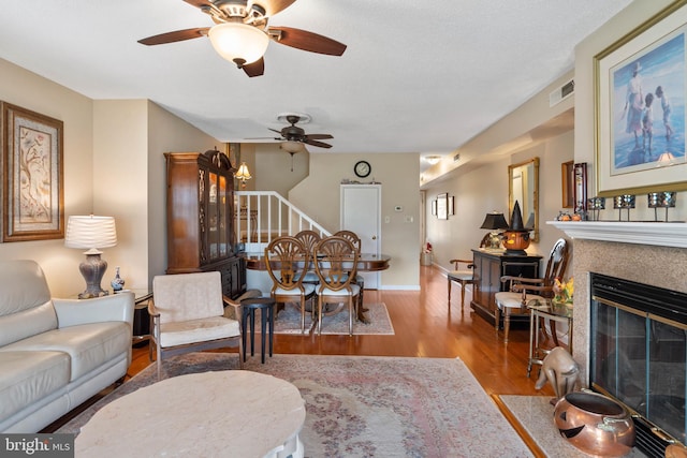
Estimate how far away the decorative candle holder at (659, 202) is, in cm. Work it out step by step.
Opposite edges: (666, 191), (666, 221)
Real span ≈ 15.2 cm
Span in the image = 221 - 191 = 30 px
Focal length ≈ 340 px
Distance = focal length · real span / span in the image = 340 · 15.2 / 30 = 172.3 cm
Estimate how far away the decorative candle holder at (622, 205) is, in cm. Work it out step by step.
Opposite edges: (628, 194), (628, 220)
Real span ≈ 15.4 cm
Span in the image = 220 - 194 = 26 px
Distance = focal length · real span / span in the image = 340 · 15.4 / 26 = 201.4 cm
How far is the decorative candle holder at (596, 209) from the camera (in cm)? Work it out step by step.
Opposite edges: (597, 196), (596, 220)
Real span ≈ 15.8 cm
Span in the image = √((597 - 596)² + (220 - 196)²) = 24 px
Distance = focal length · real span / span in the image = 340 · 15.8 / 24 = 223.8 cm
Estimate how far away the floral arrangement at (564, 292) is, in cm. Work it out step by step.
Opposite edges: (570, 278), (569, 303)
Real span ≈ 21.6 cm
Span in the image = √((570 - 569)² + (303 - 278)²) = 25 px
Distance = focal length · real span / span in the image = 340 · 21.6 / 25 = 293.8 cm
